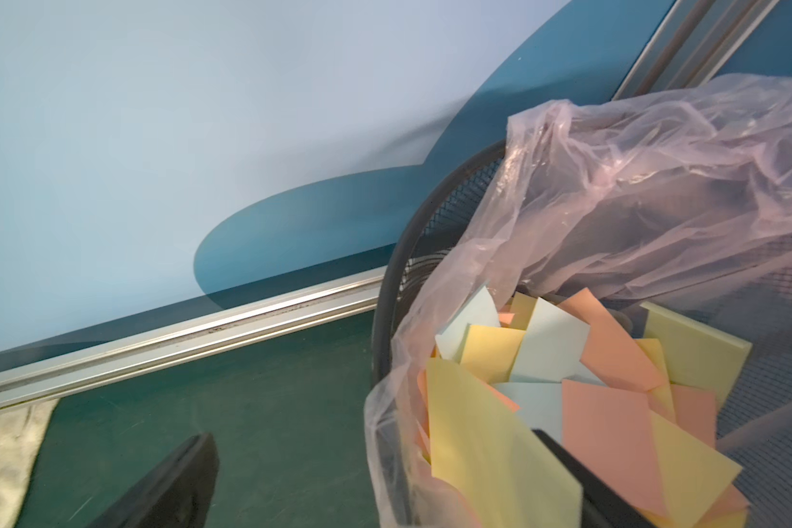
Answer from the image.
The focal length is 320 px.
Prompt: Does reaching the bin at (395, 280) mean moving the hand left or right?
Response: From what I can see, right.

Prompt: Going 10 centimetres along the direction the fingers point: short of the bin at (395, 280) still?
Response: No

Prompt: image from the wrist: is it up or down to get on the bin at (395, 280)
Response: Camera frame says up.

